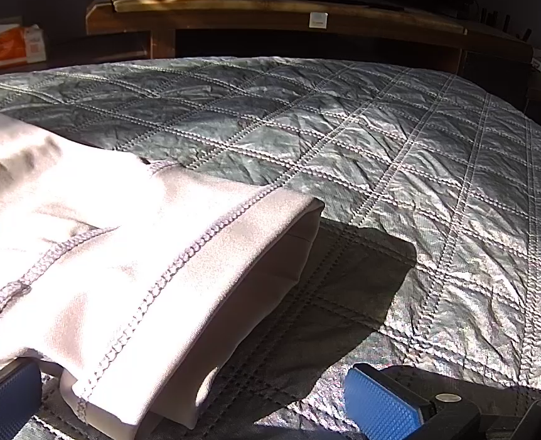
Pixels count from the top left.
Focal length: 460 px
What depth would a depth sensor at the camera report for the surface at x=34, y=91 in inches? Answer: approximately 13.8 in
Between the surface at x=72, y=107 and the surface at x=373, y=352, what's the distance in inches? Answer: approximately 11.1 in
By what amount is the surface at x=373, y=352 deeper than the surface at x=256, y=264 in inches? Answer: approximately 1.0 in
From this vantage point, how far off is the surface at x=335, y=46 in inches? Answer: approximately 38.4 in
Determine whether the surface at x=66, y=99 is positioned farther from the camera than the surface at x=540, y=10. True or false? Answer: false
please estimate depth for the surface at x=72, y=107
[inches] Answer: approximately 12.9 in
